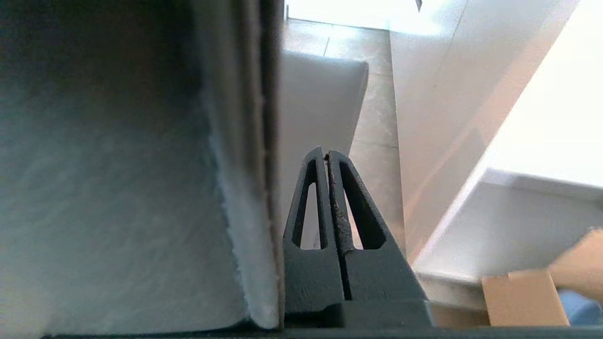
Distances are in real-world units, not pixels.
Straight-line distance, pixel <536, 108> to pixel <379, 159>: 754 mm.
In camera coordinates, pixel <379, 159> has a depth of 1124 mm.
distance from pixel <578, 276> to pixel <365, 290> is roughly 736 mm
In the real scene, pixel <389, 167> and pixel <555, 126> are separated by 714 mm, point to point.
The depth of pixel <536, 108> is 371 mm.
